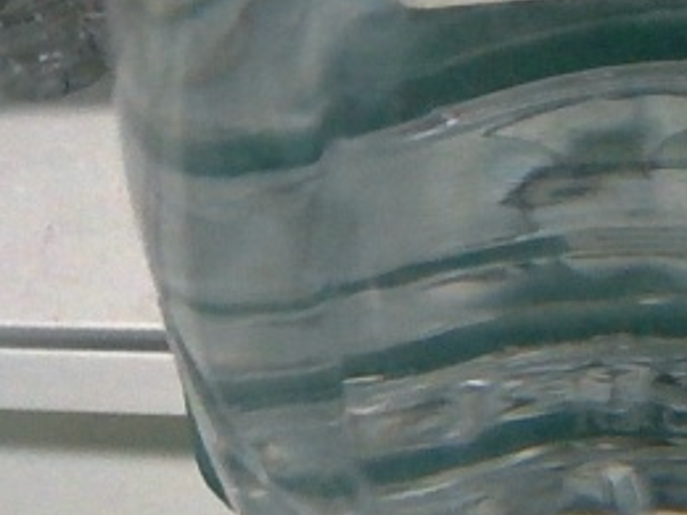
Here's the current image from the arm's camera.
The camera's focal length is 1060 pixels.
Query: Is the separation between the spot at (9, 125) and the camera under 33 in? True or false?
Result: True
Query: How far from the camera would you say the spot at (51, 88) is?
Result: It's about 45.9 cm away.
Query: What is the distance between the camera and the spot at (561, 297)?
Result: 9.1 cm.
